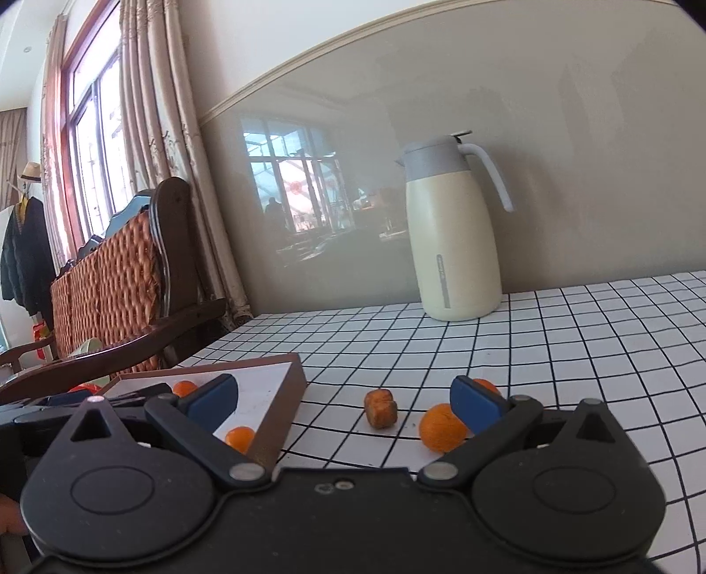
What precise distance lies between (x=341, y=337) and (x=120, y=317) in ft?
2.31

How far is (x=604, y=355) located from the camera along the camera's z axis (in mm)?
268

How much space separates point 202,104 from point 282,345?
2.354ft

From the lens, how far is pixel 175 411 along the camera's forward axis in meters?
0.08

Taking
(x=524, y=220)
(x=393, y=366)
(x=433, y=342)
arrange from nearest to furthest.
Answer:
(x=393, y=366), (x=433, y=342), (x=524, y=220)

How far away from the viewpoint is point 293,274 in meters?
0.76

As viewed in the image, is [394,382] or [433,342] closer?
[394,382]

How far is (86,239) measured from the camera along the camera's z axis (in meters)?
1.58

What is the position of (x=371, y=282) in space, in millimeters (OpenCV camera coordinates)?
(53, -34, 670)

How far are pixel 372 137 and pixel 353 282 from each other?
29.7 cm

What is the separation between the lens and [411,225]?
483mm

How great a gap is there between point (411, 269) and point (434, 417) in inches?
16.65

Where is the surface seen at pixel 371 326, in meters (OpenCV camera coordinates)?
(0.044, 0.044, 0.542)

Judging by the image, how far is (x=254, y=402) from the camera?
37.6 centimetres

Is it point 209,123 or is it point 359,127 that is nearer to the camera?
point 359,127

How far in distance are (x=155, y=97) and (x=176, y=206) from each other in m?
0.38

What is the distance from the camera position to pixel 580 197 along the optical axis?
43.3 cm

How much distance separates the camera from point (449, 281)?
0.45m

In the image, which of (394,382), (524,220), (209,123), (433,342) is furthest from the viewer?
(209,123)

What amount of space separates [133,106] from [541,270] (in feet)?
3.81

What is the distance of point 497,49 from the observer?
0.41 meters

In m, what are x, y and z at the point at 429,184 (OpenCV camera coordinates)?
(0.119, -0.161, 0.433)

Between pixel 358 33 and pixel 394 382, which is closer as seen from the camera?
pixel 394 382
